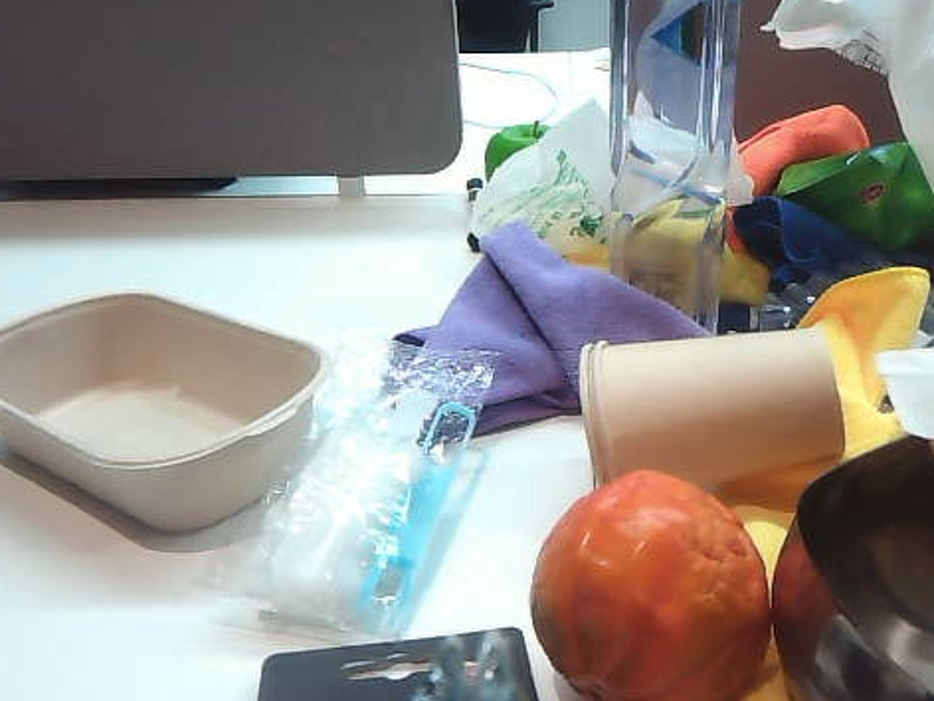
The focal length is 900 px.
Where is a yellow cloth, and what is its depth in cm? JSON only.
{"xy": [869, 313], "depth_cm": 42.5}
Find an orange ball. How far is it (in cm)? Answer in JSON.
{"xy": [650, 600], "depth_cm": 25.4}
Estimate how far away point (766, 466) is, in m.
0.377
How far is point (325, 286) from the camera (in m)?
0.600
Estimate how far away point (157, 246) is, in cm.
66.5
